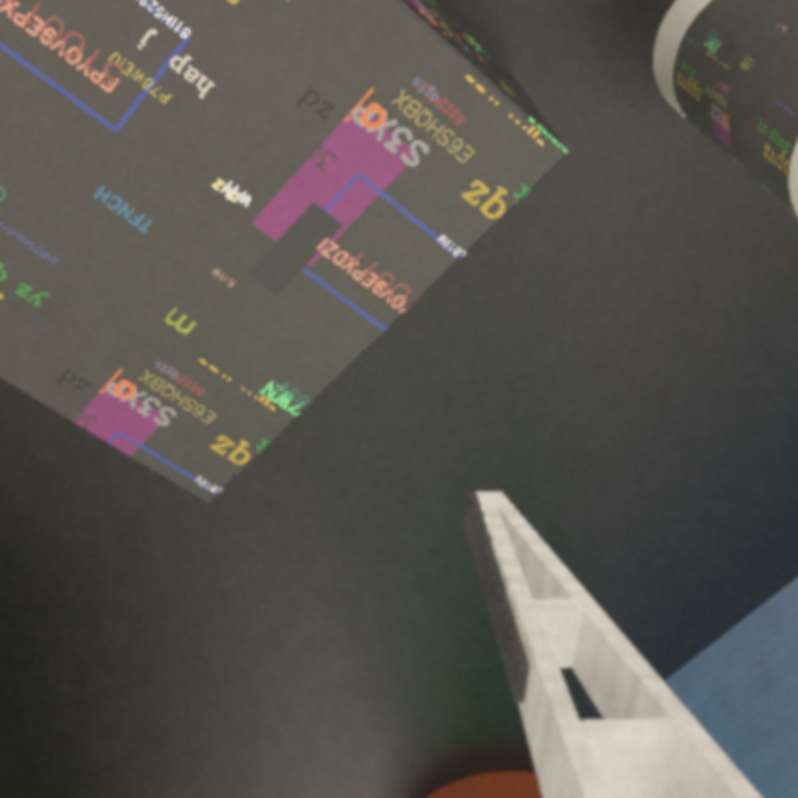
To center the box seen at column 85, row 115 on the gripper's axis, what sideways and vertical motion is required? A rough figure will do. 28mm to the left; 21mm up
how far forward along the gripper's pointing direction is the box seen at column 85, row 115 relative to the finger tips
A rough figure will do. 106mm
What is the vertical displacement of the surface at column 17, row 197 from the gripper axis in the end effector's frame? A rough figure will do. 2mm up
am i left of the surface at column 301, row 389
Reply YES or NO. YES
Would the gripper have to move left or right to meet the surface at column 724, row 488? right
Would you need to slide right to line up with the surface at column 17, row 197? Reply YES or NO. NO
